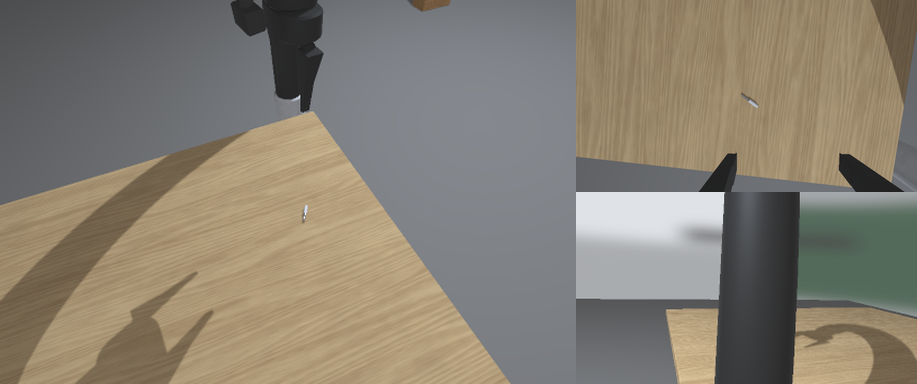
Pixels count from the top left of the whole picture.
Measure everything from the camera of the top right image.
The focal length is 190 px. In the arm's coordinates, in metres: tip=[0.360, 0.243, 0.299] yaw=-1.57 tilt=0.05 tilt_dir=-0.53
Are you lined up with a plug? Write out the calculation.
Plug: pixel (750, 101)
Spot straight below the gripper: (766, 103)
Error right in the image ≈ -0.031 m
Error up in the image ≈ 0.005 m
Image right, in the arm's axes = (cos(yaw), sin(yaw)) = (cos(-1.57), sin(-1.57)) = (0.001, -1.000)
Image up, in the arm's axes = (-sin(yaw), cos(yaw)) = (1.000, 0.001)
Move = error right × image right + error up × image up = -0.031 × (0.001, -1.000) + 0.005 × (1.000, 0.001) = (0.005, 0.031) m
Target = tip + move = (0.360, 0.243) + (0.005, 0.031) = (0.365, 0.274) m
Length of the move = √(0.005² + 0.031²) = 0.031 m
Lined up (within 0.02 m)? 0.031 ≥ 0.02, so no
